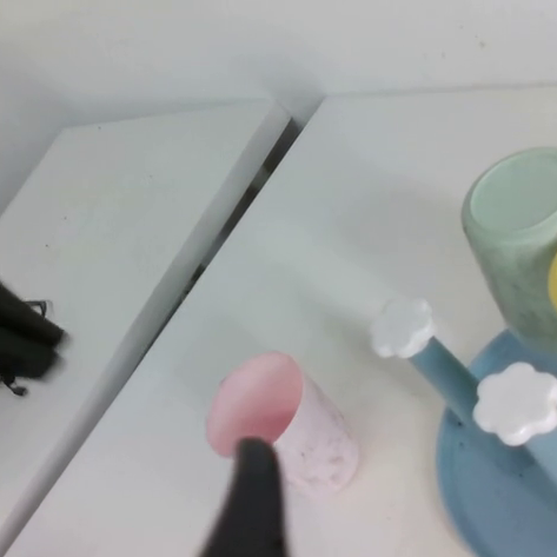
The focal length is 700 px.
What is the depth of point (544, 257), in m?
0.32
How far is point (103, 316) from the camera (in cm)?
83.2
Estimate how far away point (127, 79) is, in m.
1.03
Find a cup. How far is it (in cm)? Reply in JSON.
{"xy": [267, 400], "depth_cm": 47.7}
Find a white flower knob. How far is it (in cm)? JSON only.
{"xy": [516, 409], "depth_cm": 26.8}
